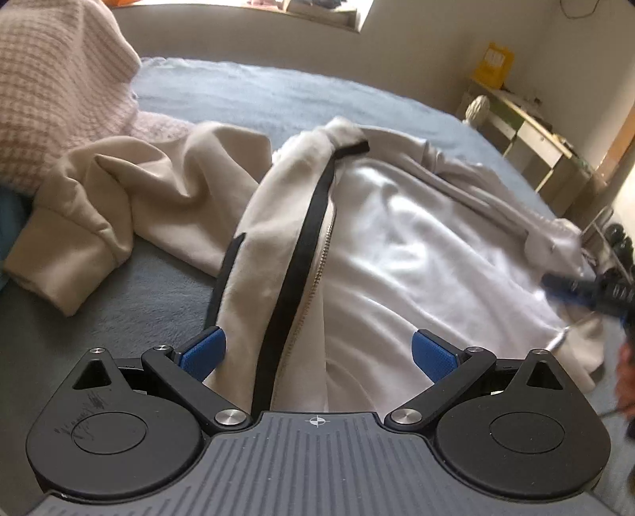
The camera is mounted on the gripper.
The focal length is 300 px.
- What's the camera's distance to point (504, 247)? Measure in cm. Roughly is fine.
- 39 centimetres.
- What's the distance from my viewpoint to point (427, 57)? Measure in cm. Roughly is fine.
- 127 centimetres.
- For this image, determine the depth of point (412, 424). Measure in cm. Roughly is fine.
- 6 centimetres.
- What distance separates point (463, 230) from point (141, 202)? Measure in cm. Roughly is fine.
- 39 centimetres.
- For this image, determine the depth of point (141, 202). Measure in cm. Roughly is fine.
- 24 centimetres.
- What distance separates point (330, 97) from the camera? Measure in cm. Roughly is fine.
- 62 centimetres.
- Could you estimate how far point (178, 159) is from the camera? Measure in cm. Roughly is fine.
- 29 centimetres.
